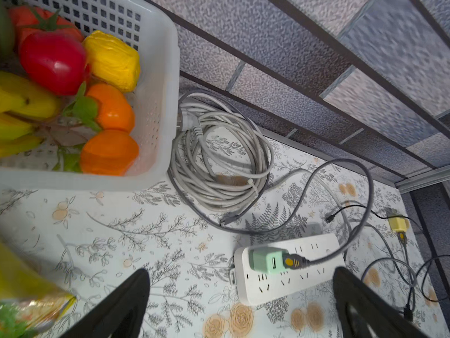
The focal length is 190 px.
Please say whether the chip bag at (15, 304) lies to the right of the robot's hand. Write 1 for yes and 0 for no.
0
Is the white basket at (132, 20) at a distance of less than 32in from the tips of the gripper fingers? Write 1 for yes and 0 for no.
1
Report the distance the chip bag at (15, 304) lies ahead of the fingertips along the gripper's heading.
3.0cm more.
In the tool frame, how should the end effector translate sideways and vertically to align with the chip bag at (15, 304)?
Move 18.4cm left and 7.6cm down.
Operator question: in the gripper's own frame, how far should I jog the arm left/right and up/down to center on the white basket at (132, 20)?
It's 15.3cm left and 14.2cm up.
